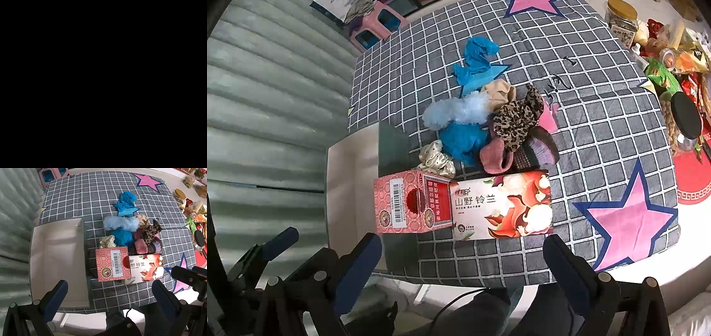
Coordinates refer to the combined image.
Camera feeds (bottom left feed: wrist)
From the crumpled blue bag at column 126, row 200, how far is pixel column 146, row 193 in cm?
Roughly 17.2 cm.
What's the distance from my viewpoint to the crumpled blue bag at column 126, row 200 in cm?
Roughly 41.1 cm.
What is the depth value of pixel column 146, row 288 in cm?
Roughly 34.0 cm.
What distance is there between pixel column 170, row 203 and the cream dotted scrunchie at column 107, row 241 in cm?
Roughly 47.6 cm.
